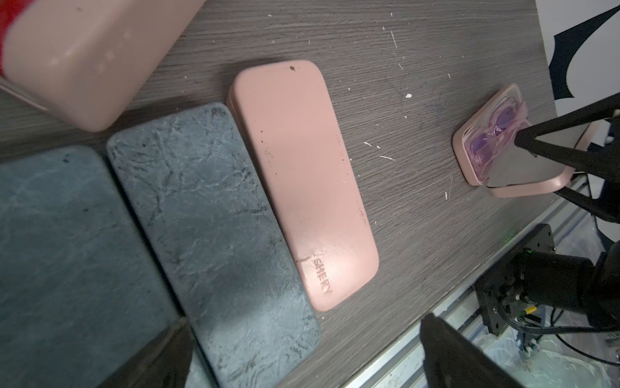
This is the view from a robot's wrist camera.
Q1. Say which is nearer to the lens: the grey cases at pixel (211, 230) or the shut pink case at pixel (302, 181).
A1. The grey cases.

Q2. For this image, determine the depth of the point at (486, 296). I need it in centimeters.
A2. 30 centimeters.

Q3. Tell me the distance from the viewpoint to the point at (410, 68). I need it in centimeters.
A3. 27 centimeters.

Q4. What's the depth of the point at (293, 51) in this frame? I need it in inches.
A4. 8 inches.

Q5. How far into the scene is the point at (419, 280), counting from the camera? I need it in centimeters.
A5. 26 centimeters.

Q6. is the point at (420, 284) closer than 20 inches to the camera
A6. Yes.

